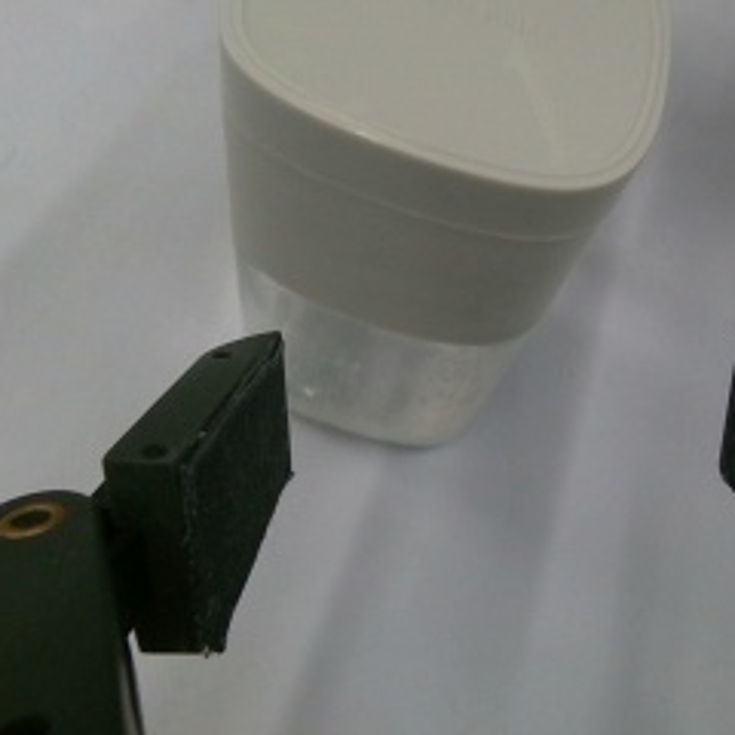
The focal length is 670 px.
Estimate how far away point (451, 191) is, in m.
0.101
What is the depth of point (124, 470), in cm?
7.0
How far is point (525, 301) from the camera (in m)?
0.126
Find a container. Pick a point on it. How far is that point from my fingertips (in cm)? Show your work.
Where the fingertips would meet: pixel (500, 379), depth ≈ 11.2 cm
Container: pixel (356, 145), depth ≈ 9.8 cm
Ahead = object depth − fingertip depth = 9.8 − 11.2 = -1.4 cm
Right of the fingertips ≈ -2.2 cm
Down from the fingertips ≈ -3.5 cm
Distance = √(ahead² + right² + down²) = √((-1.4)² + (-2.2)² + (-3.5)²) = 4.4 cm
